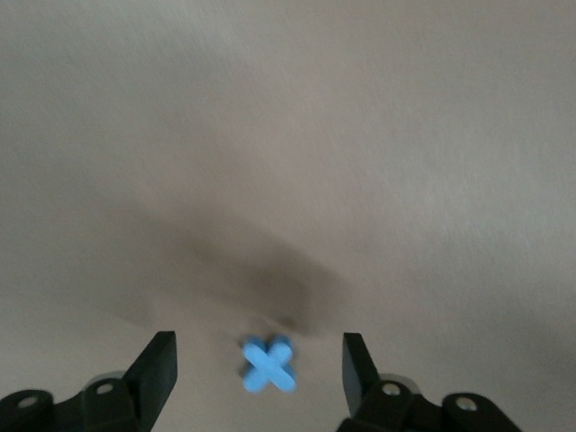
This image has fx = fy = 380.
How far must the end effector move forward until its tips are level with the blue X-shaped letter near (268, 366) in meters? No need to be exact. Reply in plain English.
0.01m more.
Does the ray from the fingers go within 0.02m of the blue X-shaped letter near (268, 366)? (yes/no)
Yes
